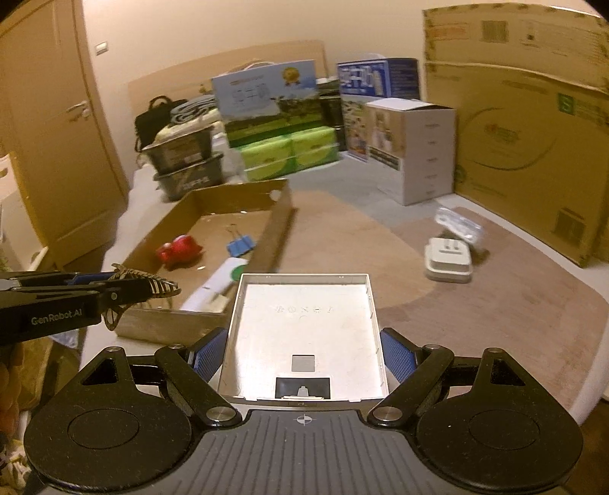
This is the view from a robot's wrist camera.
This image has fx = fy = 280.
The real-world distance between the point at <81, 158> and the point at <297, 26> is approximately 167.9 centimeters.
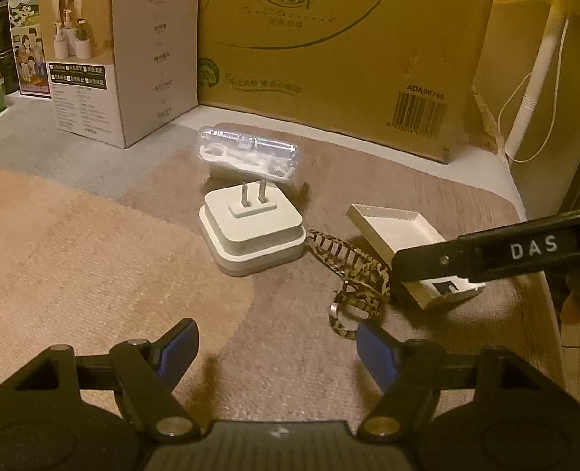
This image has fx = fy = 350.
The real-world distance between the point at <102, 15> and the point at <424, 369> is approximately 34.0 centimeters.
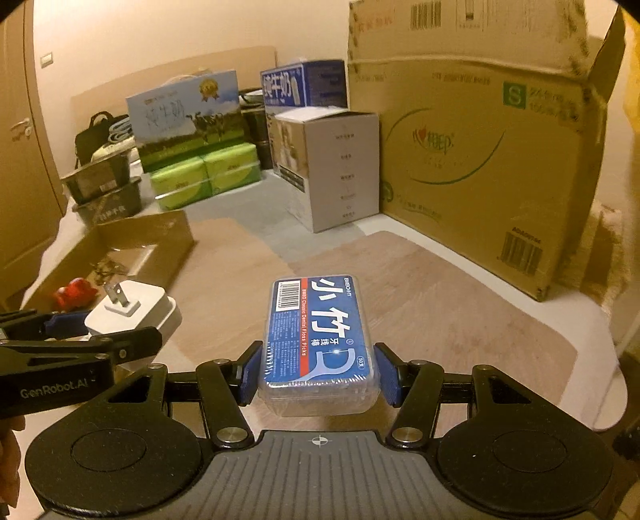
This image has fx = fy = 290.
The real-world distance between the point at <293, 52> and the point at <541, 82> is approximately 176.1 centimeters.
